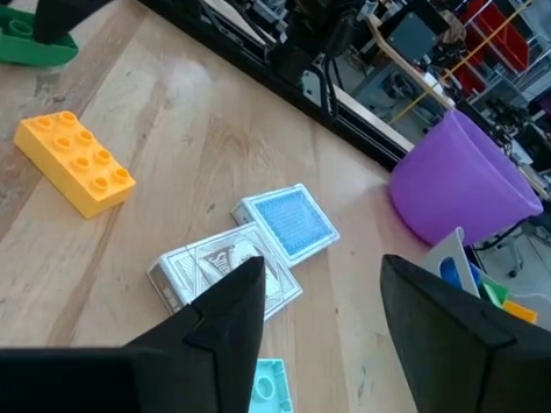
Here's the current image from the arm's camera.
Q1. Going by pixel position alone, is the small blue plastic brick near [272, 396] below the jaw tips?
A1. yes

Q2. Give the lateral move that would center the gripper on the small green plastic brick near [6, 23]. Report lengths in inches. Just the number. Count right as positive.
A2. -7.6

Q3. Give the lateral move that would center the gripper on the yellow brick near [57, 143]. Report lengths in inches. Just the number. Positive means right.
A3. -5.5

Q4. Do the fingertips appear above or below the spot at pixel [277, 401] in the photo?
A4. above

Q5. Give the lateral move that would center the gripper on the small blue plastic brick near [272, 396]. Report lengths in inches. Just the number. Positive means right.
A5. -0.7

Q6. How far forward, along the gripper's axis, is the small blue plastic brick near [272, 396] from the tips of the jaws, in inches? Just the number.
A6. 2.7

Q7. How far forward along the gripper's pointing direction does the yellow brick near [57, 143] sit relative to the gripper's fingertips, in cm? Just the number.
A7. 11.3

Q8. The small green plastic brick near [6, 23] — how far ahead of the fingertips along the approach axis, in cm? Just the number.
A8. 17.3

